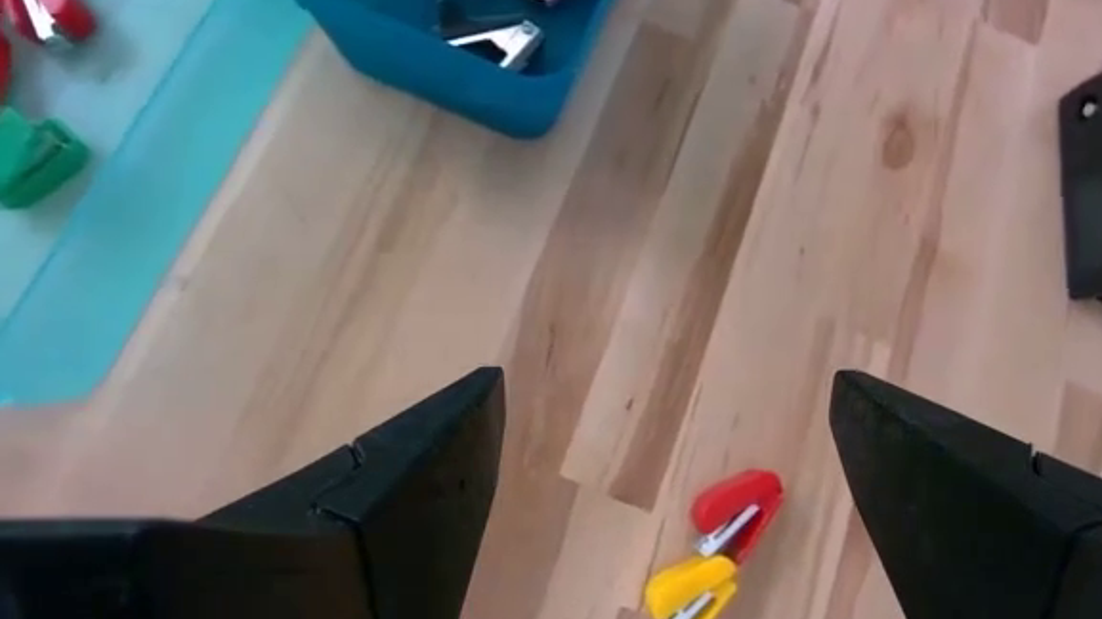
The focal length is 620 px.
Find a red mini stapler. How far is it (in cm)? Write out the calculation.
Position in the image: (736, 507)
Edges: (702, 555), (761, 470)
Apparent span = sqrt((761 - 702)^2 + (555 - 470)^2) = 103 px
Actual span: about 4.4 cm
Depth = focal length * actual span / apparent span = 620 * 4.4 / 103 = 26.5 cm
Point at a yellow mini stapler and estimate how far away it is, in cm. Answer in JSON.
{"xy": [690, 591], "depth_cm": 25.1}
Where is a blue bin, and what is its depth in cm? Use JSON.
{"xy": [371, 16], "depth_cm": 23.3}
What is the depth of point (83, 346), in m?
0.232
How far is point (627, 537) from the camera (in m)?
0.268
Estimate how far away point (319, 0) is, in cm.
23.7
